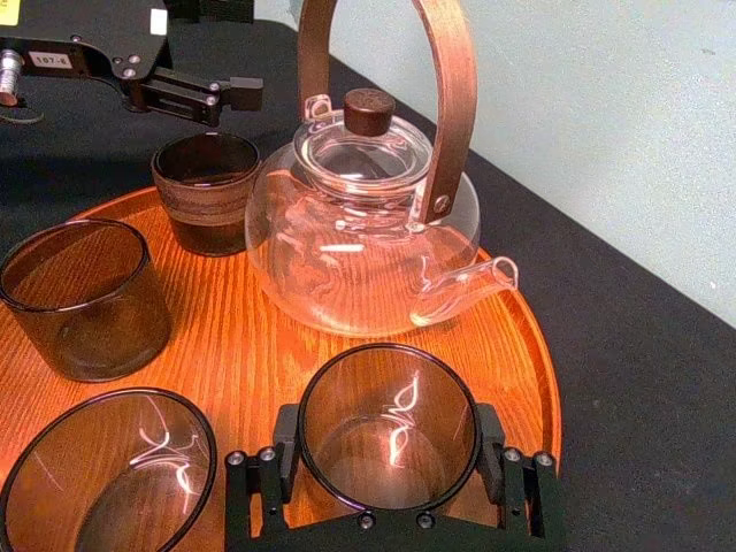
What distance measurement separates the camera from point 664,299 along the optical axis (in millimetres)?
319

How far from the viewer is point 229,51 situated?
0.612m

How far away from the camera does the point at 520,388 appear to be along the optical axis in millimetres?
255

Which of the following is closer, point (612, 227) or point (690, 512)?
point (690, 512)

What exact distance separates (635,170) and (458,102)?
221mm

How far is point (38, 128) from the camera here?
0.426 metres

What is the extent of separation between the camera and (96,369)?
0.230 meters

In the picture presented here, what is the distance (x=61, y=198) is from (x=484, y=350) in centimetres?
33.9

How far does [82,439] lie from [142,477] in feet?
0.143

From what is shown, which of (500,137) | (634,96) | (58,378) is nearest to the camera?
(58,378)

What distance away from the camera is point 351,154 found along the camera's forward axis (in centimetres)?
24.0

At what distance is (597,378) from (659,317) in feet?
0.263

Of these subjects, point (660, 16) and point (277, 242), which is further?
point (660, 16)

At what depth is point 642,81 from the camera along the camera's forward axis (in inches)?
12.14

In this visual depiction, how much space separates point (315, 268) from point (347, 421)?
0.272 feet

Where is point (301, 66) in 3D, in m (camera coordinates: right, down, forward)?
(-0.040, -0.128, 0.265)

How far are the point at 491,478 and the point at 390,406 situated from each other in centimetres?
6.1

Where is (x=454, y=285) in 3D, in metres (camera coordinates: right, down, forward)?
(0.042, 0.001, 0.229)

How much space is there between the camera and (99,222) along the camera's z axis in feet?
0.796

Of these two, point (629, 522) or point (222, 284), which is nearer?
point (629, 522)

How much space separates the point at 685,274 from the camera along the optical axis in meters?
0.326

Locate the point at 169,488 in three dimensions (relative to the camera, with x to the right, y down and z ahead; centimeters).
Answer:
(-9.0, 9.2, 20.1)

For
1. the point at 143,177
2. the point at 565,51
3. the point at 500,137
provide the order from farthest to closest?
the point at 500,137 > the point at 143,177 > the point at 565,51
